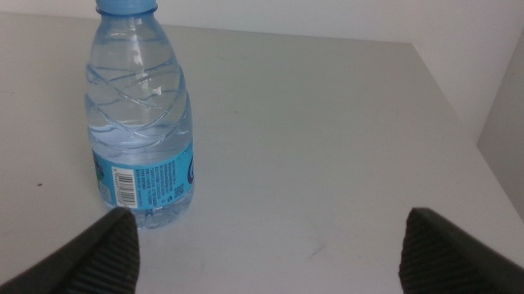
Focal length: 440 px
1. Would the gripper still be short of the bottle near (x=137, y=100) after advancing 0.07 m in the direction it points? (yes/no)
yes
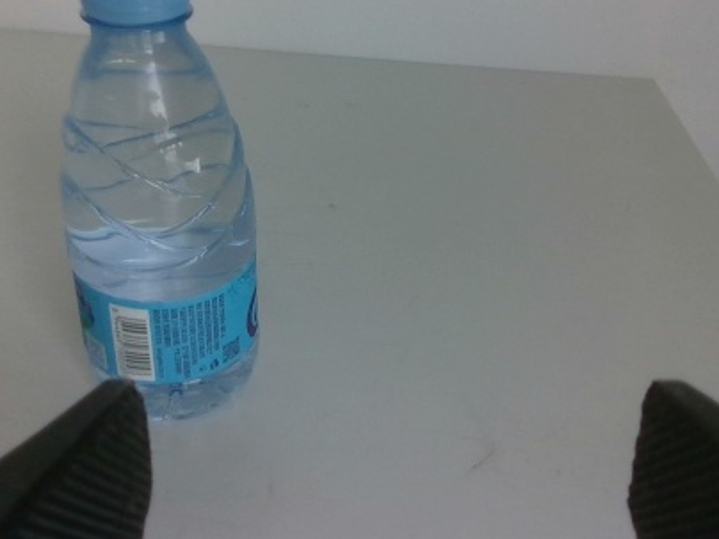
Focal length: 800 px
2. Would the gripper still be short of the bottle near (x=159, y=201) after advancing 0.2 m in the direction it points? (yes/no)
no
